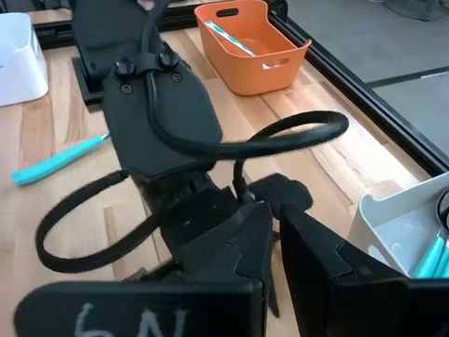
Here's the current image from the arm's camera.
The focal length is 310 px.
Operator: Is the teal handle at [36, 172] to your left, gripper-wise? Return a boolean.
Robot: true
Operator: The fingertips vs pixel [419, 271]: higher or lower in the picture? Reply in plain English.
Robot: The fingertips are higher in the picture.
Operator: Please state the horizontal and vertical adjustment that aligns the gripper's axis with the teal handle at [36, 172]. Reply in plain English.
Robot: The sideways and vertical offset from the gripper's axis to the teal handle at [36, 172] is 26.7 centimeters left and 7.8 centimeters down.
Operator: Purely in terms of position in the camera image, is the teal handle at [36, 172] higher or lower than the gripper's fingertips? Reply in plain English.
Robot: In the camera image, the teal handle at [36, 172] appears higher than the gripper's fingertips.
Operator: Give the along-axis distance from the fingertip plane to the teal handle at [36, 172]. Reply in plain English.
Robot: The forward offset of the teal handle at [36, 172] from the gripper's fingertips along the approach axis is 23.6 centimeters.
